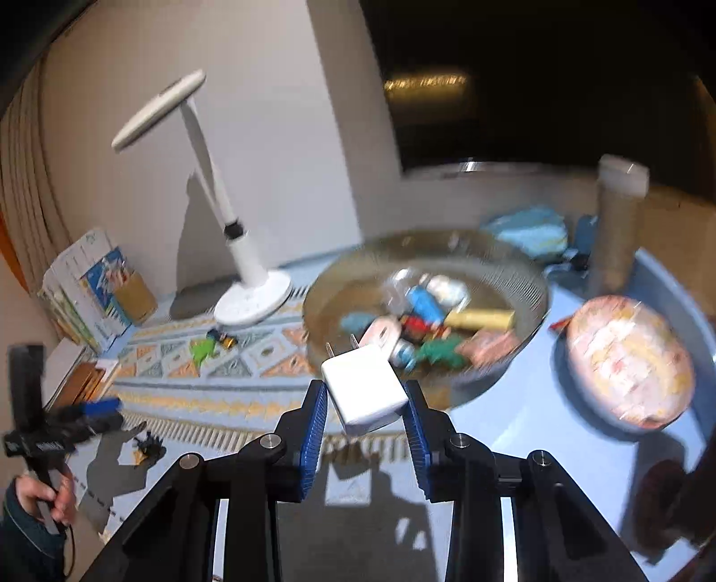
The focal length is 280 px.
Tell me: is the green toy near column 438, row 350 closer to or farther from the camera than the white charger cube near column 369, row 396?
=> farther
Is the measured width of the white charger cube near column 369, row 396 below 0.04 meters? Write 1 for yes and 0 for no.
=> 1
